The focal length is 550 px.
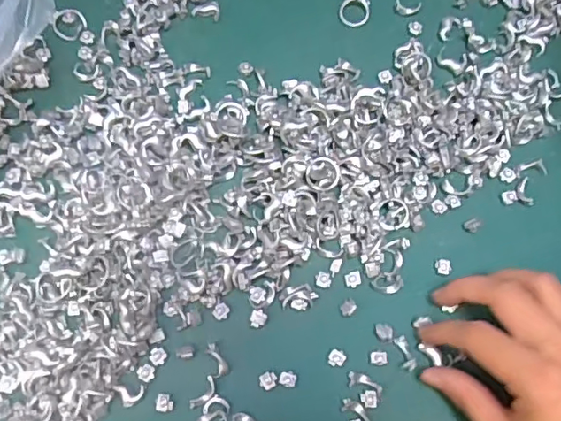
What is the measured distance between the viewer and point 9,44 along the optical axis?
28.2 centimetres

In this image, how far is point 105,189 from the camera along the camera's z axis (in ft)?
1.11

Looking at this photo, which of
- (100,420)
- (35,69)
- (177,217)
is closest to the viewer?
(100,420)

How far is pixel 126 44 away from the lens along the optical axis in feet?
1.26

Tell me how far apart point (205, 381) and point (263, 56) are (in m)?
0.22

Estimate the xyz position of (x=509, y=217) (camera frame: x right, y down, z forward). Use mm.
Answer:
(142, 4, 343)

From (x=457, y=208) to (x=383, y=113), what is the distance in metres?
0.08

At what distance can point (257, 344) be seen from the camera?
315 mm

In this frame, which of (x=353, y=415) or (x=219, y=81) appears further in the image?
(x=219, y=81)

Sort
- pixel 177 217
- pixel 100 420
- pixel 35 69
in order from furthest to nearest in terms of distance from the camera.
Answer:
pixel 35 69, pixel 177 217, pixel 100 420

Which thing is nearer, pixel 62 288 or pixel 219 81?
pixel 62 288

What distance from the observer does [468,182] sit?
348mm

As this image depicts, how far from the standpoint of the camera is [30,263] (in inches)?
13.02

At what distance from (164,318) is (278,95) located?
0.16 m

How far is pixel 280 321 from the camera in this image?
1.046 feet

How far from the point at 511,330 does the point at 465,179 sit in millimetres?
110

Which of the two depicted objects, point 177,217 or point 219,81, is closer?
point 177,217

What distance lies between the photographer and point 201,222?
0.34 m

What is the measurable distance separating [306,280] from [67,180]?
0.16 meters

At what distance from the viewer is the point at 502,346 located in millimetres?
264

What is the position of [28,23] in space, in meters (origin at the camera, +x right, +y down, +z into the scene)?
(-0.127, -0.094, 0.288)

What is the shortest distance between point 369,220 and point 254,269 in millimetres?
75

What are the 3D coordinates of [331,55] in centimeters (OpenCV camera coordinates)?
(3.5, -10.6, 38.6)
